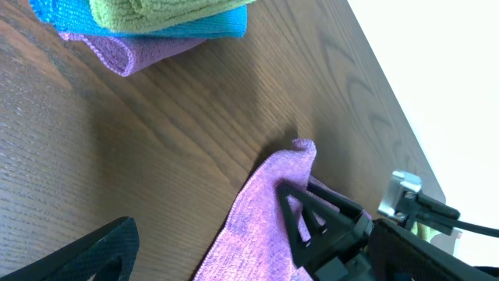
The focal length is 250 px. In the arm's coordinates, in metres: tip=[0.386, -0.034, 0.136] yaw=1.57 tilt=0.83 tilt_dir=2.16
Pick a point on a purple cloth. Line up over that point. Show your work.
Purple cloth: at (127, 54)
Spot straight below the gripper: (127, 177)
Gap right in the picture ≈ -0.011 m
Gap up in the picture ≈ 0.087 m
Picture right, in the arm's axes = (cos(yaw), sin(yaw)) = (cos(1.57), sin(1.57)) = (0.001, 1.000)
Picture up, in the arm's axes = (-sin(yaw), cos(yaw)) = (-1.000, 0.001)
Move = gap right * picture right + gap up * picture up = -0.011 * (0.001, 1.000) + 0.087 * (-1.000, 0.001) = (-0.087, -0.011) m
Goal = tip + move = (0.386, -0.034) + (-0.087, -0.011) = (0.299, -0.045) m
Length of the move = sqrt((-0.087)^2 + (-0.011)^2) = 0.088 m
Already lined up (within 0.02 m)? 0.088 >= 0.02, so no
